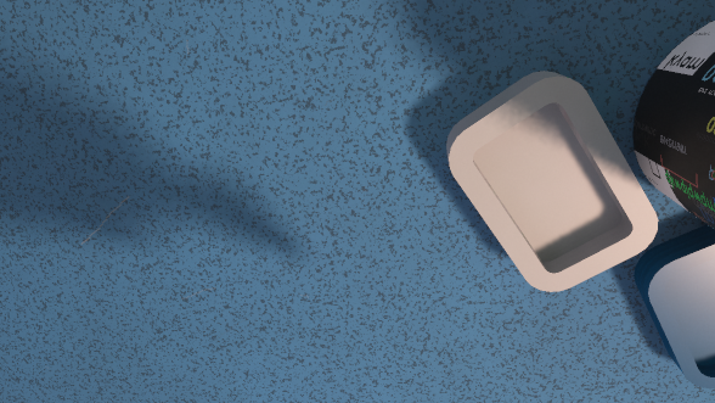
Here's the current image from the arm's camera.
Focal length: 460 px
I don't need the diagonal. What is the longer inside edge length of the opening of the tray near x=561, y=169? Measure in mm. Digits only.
63
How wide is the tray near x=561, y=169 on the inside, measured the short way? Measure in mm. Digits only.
36
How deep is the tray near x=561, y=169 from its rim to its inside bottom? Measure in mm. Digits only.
10
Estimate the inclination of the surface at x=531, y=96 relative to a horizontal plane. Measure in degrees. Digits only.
0
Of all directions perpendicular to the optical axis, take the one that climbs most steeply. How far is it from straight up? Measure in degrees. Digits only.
68
